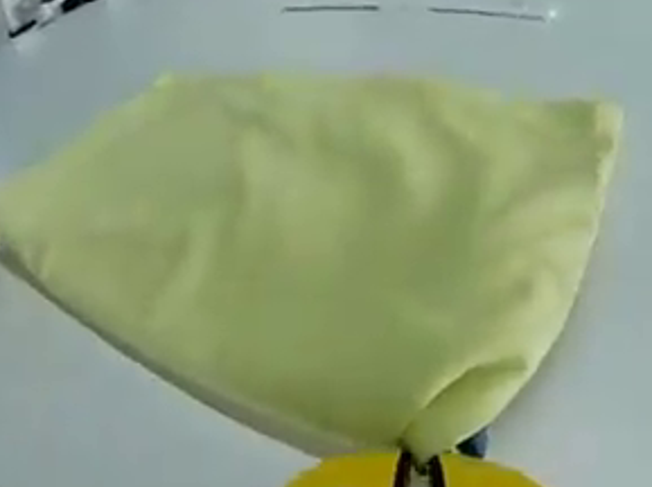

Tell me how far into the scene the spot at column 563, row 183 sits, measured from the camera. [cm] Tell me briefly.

19.1 cm or so.

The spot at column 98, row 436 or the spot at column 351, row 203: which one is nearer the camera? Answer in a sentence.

The spot at column 98, row 436 is closest.

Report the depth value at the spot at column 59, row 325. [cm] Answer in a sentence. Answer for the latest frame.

It's 20.6 cm away.

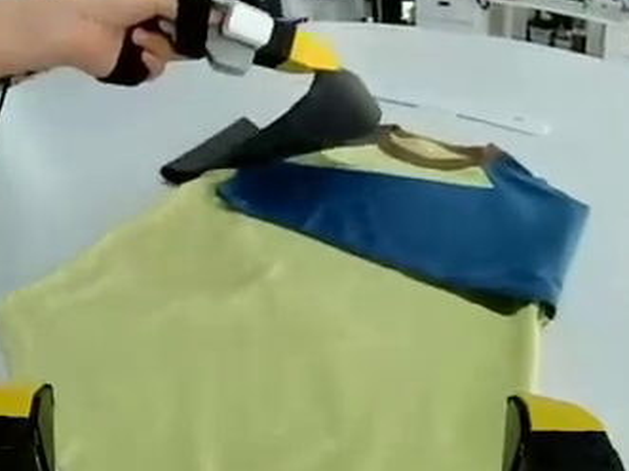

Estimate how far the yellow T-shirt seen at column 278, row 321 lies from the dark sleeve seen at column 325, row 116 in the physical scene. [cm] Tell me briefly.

Estimated: 15.4 cm.

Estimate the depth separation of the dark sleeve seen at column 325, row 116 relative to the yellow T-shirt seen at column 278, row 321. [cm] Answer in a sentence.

I'd say 4.9 cm.

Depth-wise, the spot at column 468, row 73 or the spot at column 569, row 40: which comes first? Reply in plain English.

The spot at column 468, row 73, by the look of it.

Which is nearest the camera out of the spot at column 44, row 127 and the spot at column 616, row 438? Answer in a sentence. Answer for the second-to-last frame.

The closer one is the spot at column 616, row 438.

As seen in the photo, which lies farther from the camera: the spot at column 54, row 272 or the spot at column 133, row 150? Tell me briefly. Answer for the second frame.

Farther: the spot at column 133, row 150

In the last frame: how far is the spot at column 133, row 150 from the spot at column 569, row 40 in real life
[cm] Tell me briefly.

Best guess: 503.0 cm.

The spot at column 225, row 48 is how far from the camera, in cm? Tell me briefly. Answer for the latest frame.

Approximately 23.9 cm.

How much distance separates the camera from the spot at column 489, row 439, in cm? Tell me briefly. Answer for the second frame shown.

Close to 16.9 cm.

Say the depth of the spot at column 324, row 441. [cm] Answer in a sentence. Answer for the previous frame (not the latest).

It's roughly 14.0 cm from the lens.

